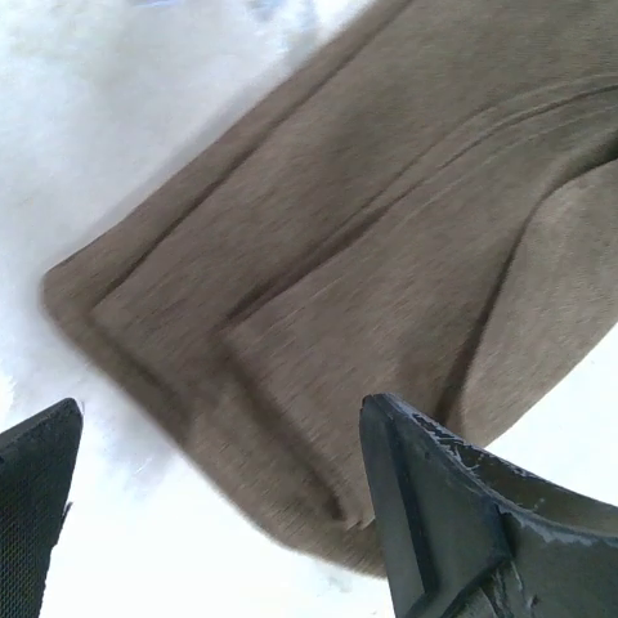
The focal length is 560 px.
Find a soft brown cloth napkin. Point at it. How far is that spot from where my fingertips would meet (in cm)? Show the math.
Where the fingertips would meet: at (228, 408), depth ≈ 14.8 cm
Soft brown cloth napkin: at (399, 245), depth ≈ 20.6 cm
Ahead = object depth − fingertip depth = 20.6 − 14.8 = 5.8 cm
Right of the fingertips ≈ 6.0 cm
Down from the fingertips ≈ -5.1 cm
Distance = √(ahead² + right² + down²) = √(5.8² + 6.0² + (-5.1)²) = 9.8 cm
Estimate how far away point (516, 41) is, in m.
0.200
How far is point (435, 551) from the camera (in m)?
0.112
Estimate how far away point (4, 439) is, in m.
0.114
